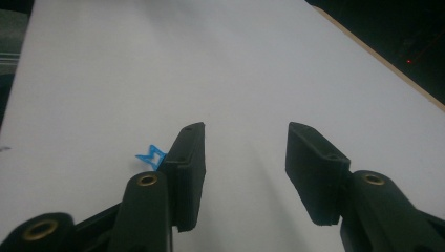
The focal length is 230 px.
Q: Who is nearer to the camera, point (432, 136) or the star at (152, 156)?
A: the star at (152, 156)
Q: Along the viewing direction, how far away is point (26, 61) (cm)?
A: 17.3cm
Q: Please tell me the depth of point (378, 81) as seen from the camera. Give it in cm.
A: 35.1cm
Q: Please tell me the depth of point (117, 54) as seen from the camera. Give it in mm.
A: 209mm
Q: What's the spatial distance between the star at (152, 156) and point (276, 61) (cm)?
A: 21.1cm
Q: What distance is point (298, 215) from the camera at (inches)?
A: 6.0in
